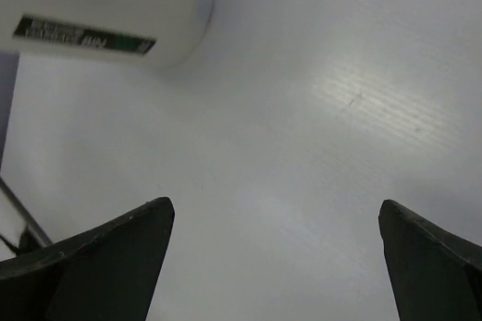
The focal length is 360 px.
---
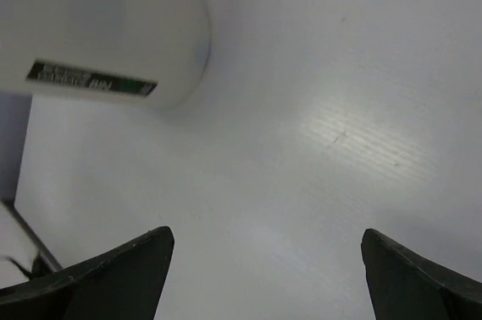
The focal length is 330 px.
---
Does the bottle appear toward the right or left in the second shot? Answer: left
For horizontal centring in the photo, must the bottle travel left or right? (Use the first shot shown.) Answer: right
